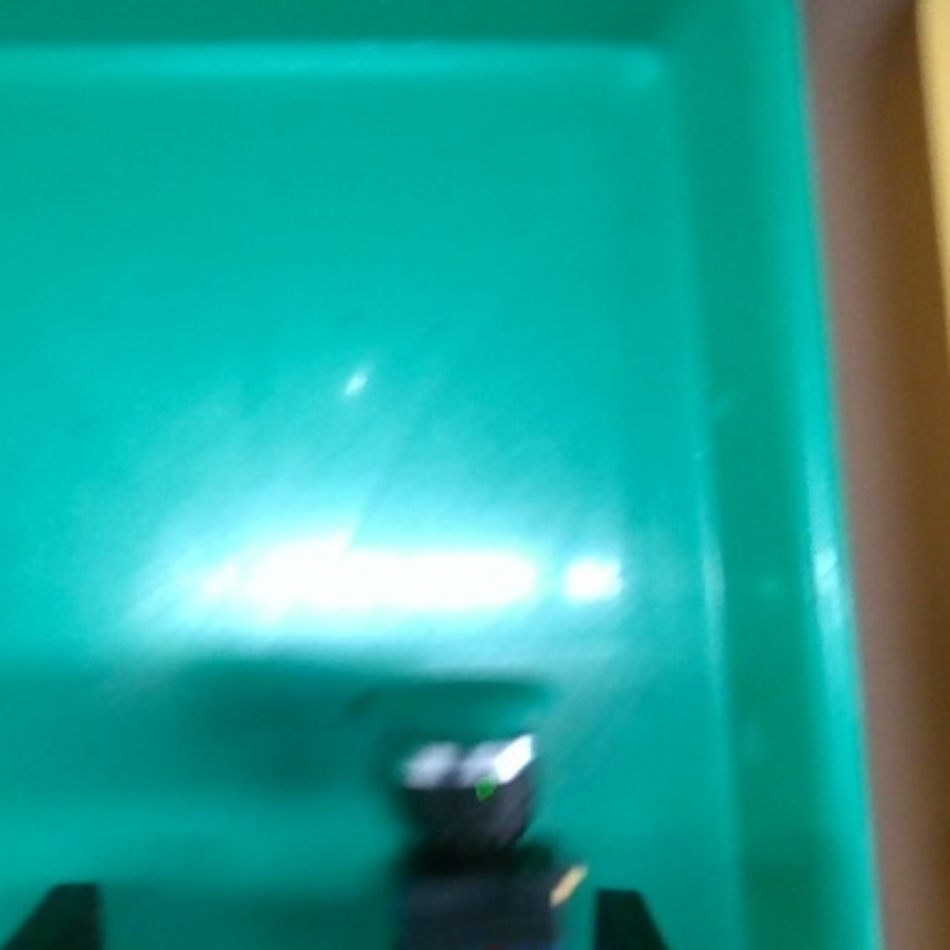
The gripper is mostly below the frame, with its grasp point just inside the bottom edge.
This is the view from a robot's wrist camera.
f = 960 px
If I want the fingers aimed exactly at the green tray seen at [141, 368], how do I shift them without going forward?
Answer: Move the gripper 53 millimeters to the left and 101 millimeters up.
how far do the fingers have to go forward to get to the green tray
Answer: Estimated 69 millimeters.
